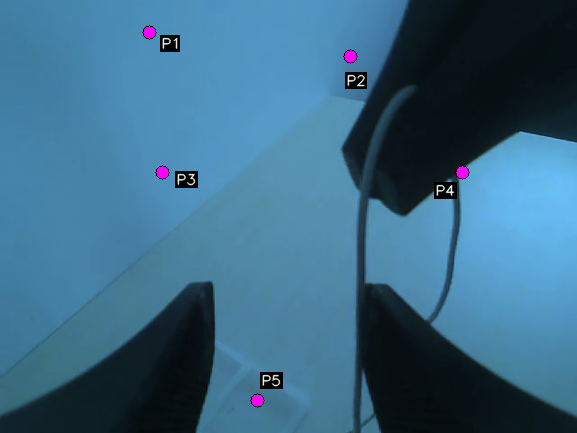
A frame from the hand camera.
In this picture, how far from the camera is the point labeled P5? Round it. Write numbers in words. fifty-four centimetres
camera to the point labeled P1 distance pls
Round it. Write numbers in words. sixty-four centimetres
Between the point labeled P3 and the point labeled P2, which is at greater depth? the point labeled P2
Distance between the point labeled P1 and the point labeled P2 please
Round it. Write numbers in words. sixty-four centimetres
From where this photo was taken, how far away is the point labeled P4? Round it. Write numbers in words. eighty-two centimetres
